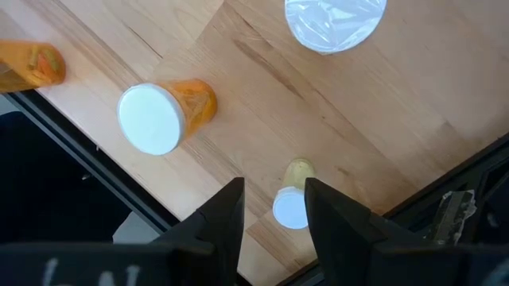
**What horizontal-and-vertical displacement aligns the gripper with the wider orange bottle located at (33, 64)?**
Roughly 0.191 metres left and 0.043 metres up.

**What's the image-vertical offset of the white cap located at (149, 110) from the gripper's line in the wrist camera?**
The white cap located at (149, 110) is 0.021 metres up.

**Give the depth of the wider orange bottle located at (33, 64) relative to the camera.**
Looks like 0.208 metres.

**The gripper must shift which way to line up with the white cap located at (149, 110), left or right?**
Left, as far as I can tell.

